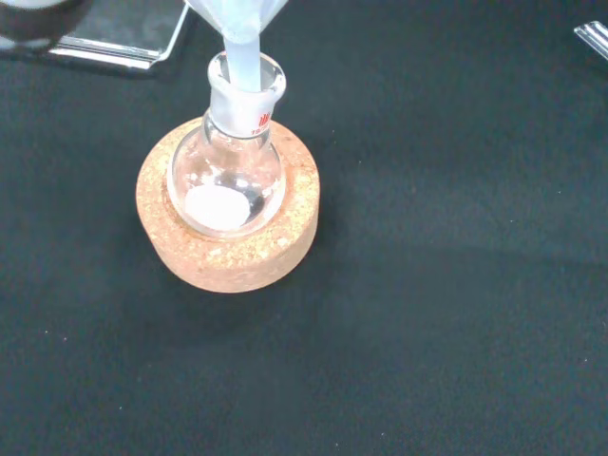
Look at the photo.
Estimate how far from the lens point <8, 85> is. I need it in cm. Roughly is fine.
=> Approximately 31 cm.
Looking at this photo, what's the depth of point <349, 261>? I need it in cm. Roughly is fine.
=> Its depth is about 27 cm.
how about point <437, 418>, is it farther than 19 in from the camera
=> Nope
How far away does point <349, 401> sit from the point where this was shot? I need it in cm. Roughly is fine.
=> Somewhere near 24 cm.
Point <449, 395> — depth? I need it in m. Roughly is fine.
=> Its depth is about 0.24 m.
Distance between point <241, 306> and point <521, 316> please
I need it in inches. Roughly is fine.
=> About 5 in.
